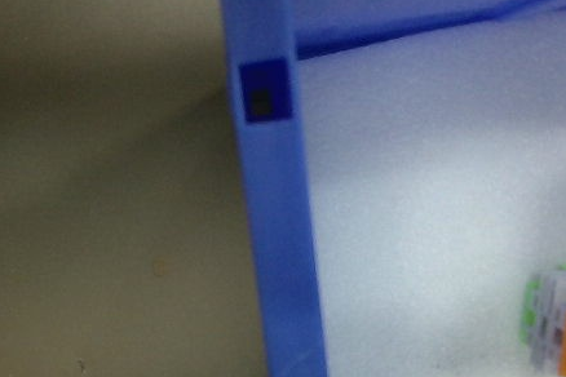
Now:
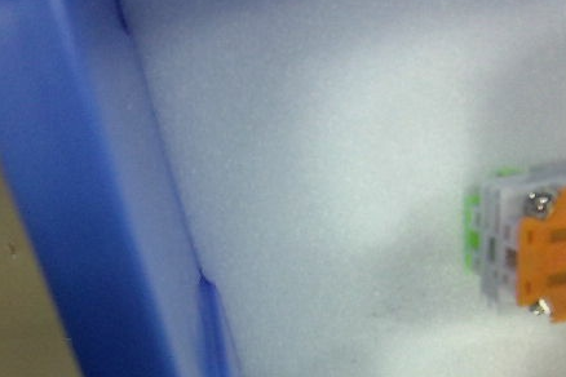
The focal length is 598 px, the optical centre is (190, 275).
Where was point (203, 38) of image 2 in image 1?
hidden
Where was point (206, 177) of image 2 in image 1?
hidden
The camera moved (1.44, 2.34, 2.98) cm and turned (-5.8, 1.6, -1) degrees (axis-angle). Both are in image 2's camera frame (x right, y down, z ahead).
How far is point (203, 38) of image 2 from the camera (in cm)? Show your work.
Match in image 1: hidden, so can't triangulate
Depth by eye ≈ 16.7 cm
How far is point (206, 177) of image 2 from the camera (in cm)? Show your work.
Match in image 1: hidden, so can't triangulate
Depth by eye ≈ 17.8 cm
